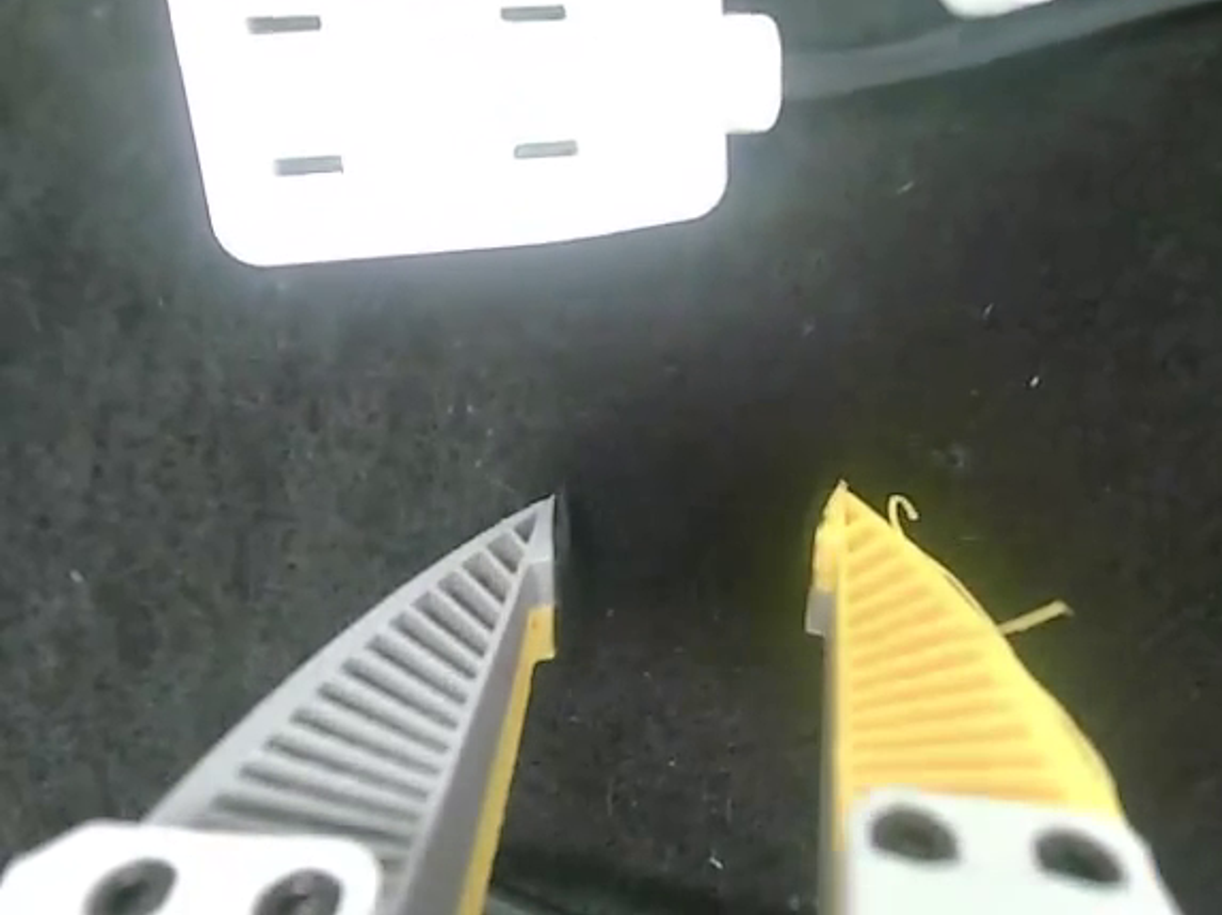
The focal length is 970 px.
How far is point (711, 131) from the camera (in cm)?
9.4
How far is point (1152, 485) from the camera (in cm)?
12.6
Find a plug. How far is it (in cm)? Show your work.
Location: (419, 82)
Edges: (187, 94), (780, 47)
Span in pixels = √((780 − 187)² + (94 − 47)²) = 595 px
Real span ≈ 5.5 cm
Distance from the camera = focal length × real span / span in pixels = 970 × 5.5 / 595 = 9.0 cm
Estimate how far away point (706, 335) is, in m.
0.116
